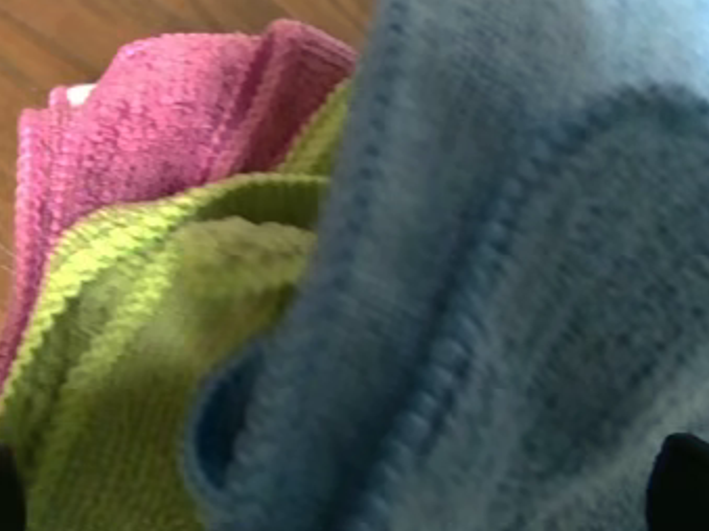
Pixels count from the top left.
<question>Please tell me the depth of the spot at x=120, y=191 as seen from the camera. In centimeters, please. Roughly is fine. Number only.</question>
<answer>15</answer>
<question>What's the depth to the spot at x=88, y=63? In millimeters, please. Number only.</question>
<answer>203</answer>
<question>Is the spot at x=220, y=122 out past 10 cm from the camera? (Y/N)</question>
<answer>Y.</answer>
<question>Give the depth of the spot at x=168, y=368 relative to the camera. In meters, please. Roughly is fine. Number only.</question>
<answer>0.10</answer>
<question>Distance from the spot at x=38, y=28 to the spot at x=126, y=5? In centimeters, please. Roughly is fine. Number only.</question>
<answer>3</answer>
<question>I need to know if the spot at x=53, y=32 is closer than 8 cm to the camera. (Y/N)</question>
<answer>N.</answer>
